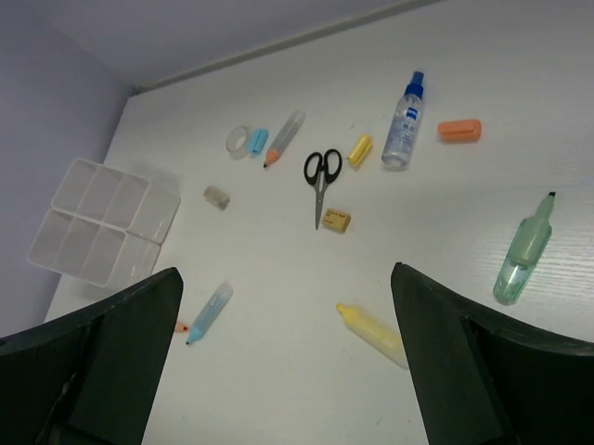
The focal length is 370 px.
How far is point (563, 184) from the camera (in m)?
0.35
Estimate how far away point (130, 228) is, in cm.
58.7
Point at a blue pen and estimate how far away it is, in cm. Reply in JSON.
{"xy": [224, 292], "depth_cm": 51.8}
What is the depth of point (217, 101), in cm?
70.5
